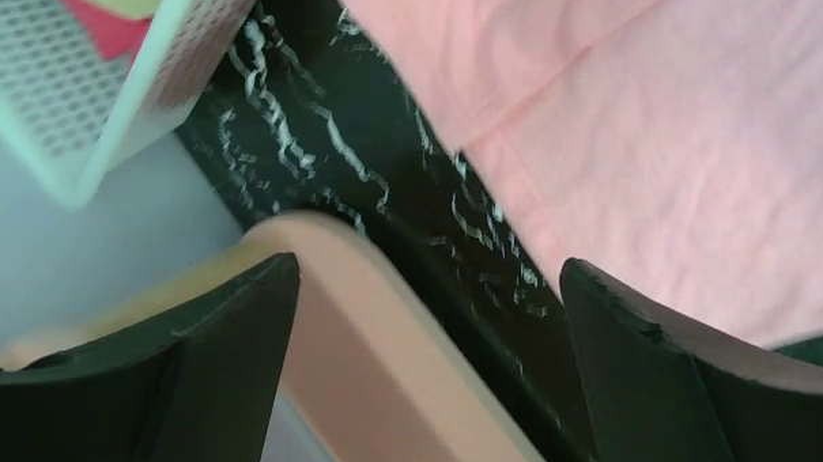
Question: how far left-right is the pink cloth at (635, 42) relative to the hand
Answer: right 3.8 in

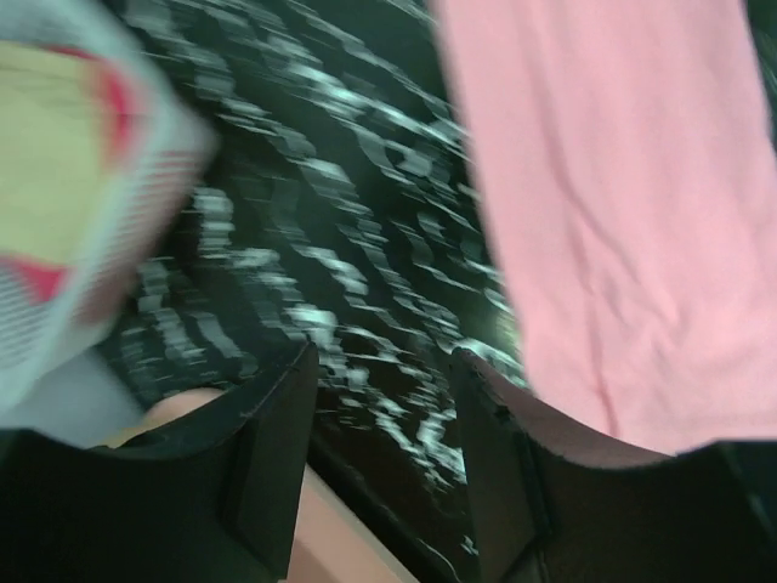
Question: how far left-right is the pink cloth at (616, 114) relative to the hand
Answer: right 5.9 in

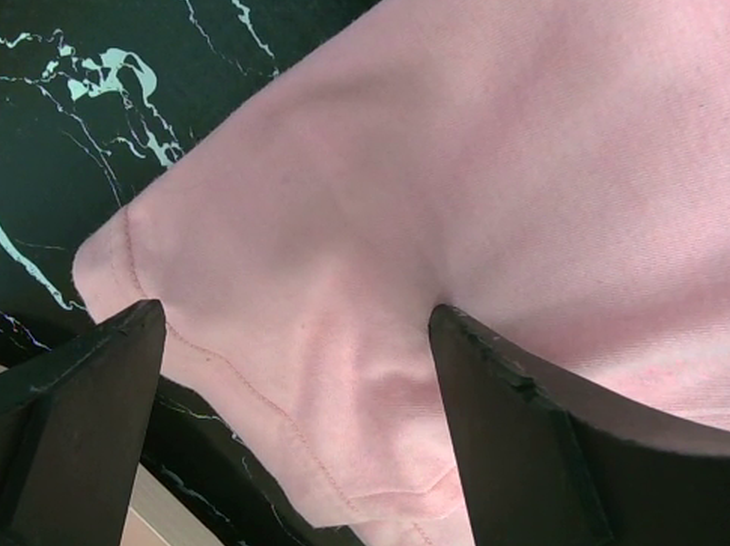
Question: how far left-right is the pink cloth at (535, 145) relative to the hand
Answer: right 1.8 in

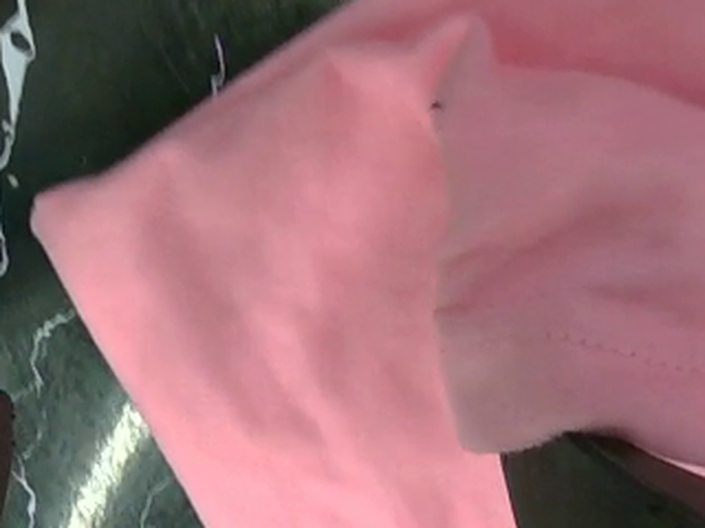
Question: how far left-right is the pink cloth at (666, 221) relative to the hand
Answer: right 2.4 in

